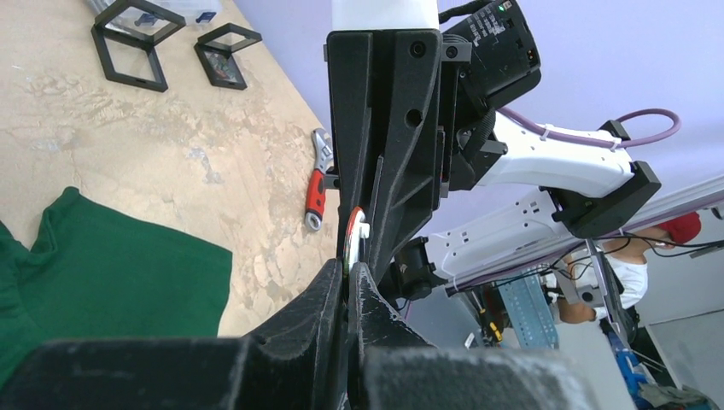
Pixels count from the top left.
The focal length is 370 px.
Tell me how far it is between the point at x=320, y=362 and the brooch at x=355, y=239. approximately 86 mm
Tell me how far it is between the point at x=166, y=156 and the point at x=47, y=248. approximately 172 mm
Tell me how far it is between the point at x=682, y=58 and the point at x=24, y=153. approximately 911 mm
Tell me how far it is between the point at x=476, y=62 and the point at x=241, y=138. approximately 409 mm
